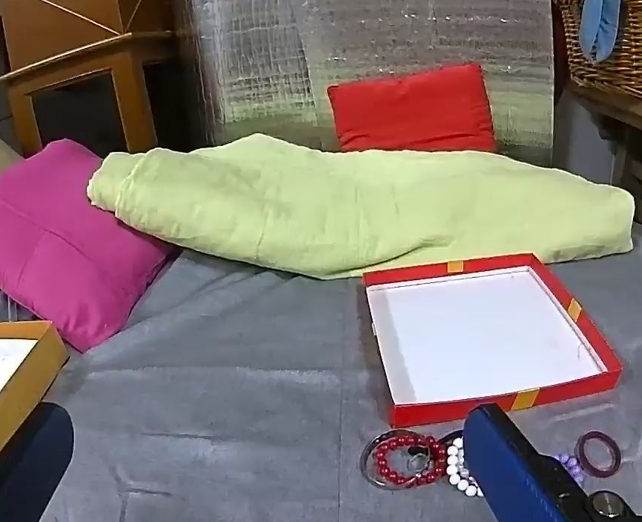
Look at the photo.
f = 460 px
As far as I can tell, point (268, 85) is 118.5 centimetres from the camera.
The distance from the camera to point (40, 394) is 49.5 centimetres.
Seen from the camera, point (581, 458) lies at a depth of 35.5 centimetres.
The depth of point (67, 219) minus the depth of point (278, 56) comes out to -49.0 centimetres.
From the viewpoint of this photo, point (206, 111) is 121.3 centimetres away.
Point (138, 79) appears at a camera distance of 99.4 centimetres.
